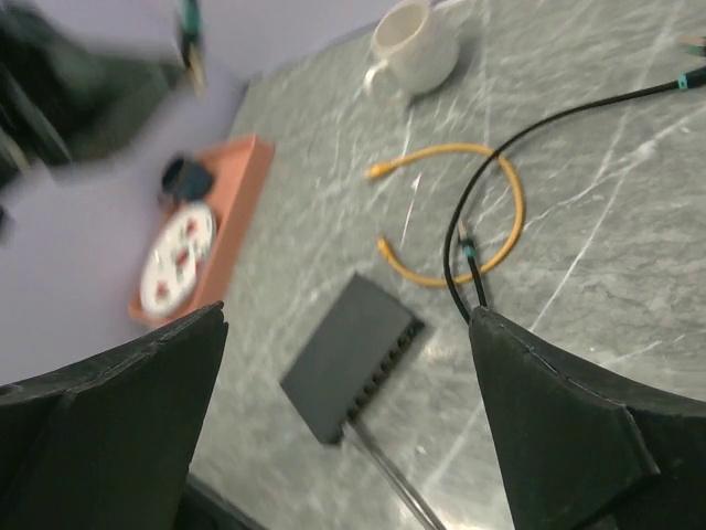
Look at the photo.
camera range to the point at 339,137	65.1 centimetres
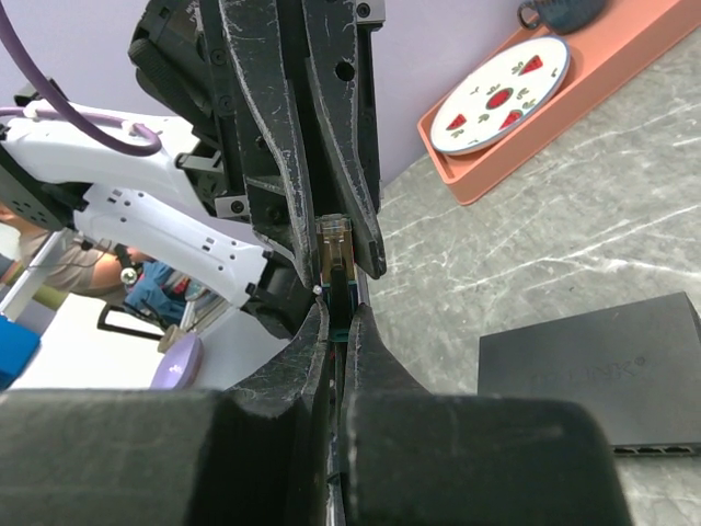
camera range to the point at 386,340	51.8 centimetres
